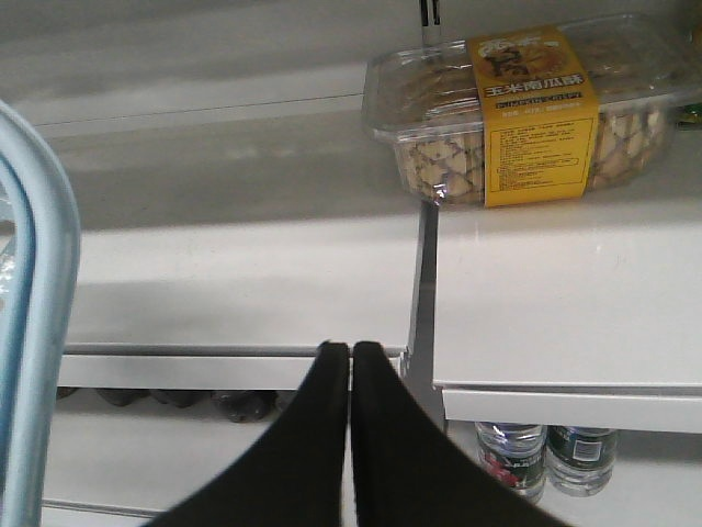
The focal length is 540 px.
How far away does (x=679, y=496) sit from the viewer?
50.0 centimetres

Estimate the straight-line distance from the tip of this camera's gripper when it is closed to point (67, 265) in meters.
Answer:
0.08

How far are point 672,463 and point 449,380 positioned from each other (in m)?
0.35

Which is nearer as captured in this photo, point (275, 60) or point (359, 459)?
point (359, 459)

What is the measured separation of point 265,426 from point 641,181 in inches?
17.93

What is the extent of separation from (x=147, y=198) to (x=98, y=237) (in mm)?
63

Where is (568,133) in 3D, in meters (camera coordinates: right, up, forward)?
(0.143, 0.077, 0.361)

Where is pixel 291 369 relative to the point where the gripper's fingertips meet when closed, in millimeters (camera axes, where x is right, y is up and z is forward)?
(-42, -50, 238)

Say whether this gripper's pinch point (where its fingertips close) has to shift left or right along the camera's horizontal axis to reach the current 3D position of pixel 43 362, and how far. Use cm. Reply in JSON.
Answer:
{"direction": "left", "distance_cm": 7.4}

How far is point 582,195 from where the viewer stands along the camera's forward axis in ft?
1.32

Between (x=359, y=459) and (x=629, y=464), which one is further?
(x=629, y=464)

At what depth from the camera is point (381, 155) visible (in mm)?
509

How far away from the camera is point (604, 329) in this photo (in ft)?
1.03

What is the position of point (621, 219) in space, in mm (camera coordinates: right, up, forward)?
(185, 21, 377)

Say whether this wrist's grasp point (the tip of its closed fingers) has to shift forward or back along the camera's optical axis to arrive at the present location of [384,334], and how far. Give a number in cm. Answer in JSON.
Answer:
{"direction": "forward", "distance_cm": 22.7}

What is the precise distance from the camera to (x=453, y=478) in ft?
0.22

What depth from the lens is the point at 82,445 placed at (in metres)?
0.66

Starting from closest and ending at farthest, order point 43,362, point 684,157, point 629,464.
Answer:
point 43,362
point 684,157
point 629,464

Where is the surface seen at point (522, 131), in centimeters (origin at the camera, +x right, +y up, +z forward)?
(11.3, 7.9, 36.3)

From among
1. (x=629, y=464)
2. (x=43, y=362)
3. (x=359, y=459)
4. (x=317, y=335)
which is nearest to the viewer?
(x=359, y=459)

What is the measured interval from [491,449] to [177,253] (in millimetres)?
310

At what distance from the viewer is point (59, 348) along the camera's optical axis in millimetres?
136

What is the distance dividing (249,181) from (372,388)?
454mm

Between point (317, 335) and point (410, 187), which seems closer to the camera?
point (317, 335)

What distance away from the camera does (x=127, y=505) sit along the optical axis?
582 mm

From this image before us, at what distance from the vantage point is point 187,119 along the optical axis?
0.66 meters

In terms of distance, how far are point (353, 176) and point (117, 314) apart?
229mm
